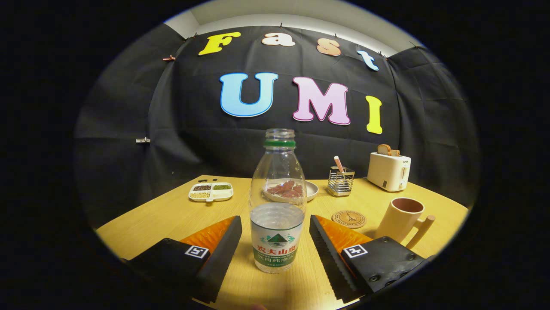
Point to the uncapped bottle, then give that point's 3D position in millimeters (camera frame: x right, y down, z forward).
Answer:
(278, 202), at (0, 47, 132)

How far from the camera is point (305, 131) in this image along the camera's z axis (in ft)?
2.344

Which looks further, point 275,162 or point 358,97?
point 358,97

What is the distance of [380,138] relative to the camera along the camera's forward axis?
2.641ft

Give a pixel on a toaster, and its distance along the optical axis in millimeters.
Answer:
(389,171), 465 millimeters

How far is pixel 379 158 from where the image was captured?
539 millimetres

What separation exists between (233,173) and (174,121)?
504 mm

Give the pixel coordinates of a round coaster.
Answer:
(349, 218)

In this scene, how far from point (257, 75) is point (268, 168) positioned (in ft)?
2.424

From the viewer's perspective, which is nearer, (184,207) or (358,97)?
(184,207)

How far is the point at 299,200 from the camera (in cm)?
13.7

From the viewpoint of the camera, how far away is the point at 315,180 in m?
0.701

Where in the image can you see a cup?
(401, 221)

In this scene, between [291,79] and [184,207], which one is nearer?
[184,207]

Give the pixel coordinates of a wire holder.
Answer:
(340, 181)

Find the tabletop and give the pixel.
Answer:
[163, 219]

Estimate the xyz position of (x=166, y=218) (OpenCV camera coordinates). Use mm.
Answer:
(-321, 191, 272)

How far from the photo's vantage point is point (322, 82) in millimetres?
694

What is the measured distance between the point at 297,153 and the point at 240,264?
624mm

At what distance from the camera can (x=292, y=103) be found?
684 millimetres

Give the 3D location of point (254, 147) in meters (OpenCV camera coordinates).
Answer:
(-0.123, -0.073, 0.695)

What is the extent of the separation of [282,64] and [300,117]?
0.406m

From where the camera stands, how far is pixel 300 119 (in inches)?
27.66
